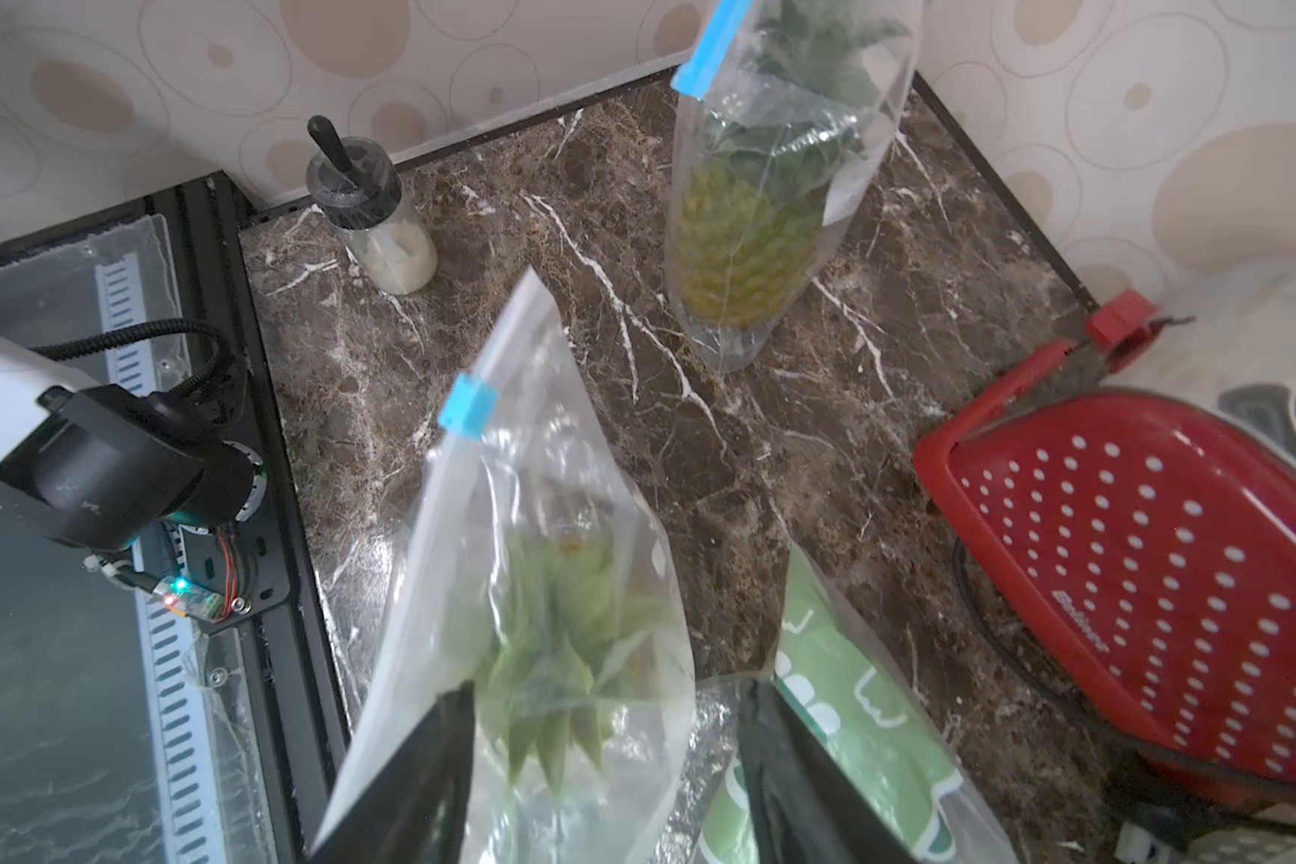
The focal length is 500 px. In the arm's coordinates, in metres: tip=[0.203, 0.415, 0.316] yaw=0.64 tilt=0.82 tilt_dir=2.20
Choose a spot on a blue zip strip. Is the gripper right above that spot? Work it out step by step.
Blue zip strip: at (696, 74)
Going straight down, the gripper lands at: (602, 653)
Gap right in the image ~ 0.036 m
Gap up in the image ~ 0.220 m
Image right, in the arm's axes = (cos(yaw), sin(yaw)) = (cos(0.64), sin(0.64)) = (0.802, 0.597)
Image up, in the arm's axes = (-sin(yaw), cos(yaw)) = (-0.597, 0.802)
Move = gap right * image right + gap up * image up = 0.036 * (0.802, 0.597) + 0.220 * (-0.597, 0.802) = (-0.102, 0.198) m
New position = tip + move = (0.203, 0.415) + (-0.102, 0.198) = (0.101, 0.613) m
Length of the move = sqrt((-0.102)**2 + 0.198**2) = 0.223 m
Lined up (within 0.02 m)? 0.223 >= 0.02, so no
